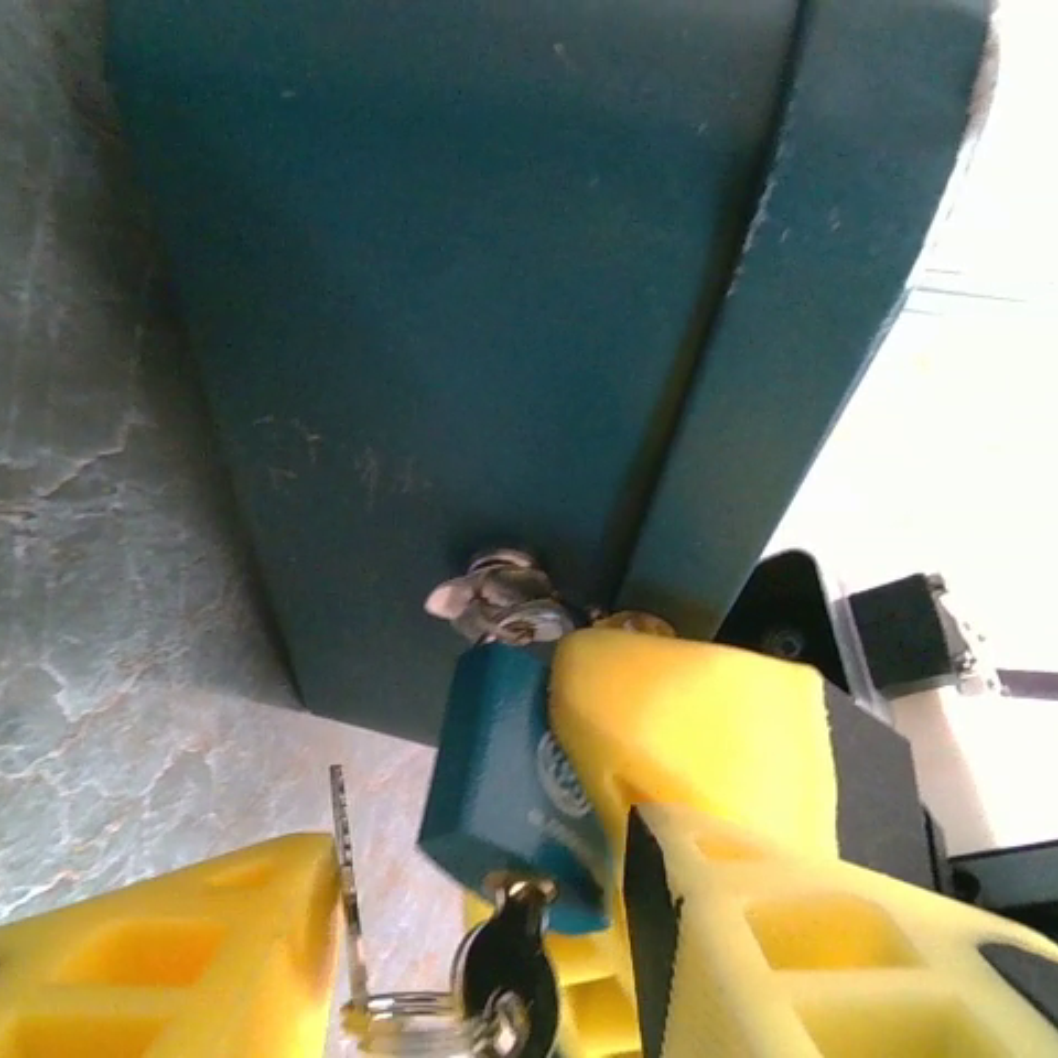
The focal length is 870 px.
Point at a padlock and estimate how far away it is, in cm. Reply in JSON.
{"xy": [508, 803], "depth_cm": 9.2}
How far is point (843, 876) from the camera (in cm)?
7.2
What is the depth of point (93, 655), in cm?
12.0
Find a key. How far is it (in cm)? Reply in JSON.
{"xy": [503, 970], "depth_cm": 9.0}
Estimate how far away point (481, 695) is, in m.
0.098
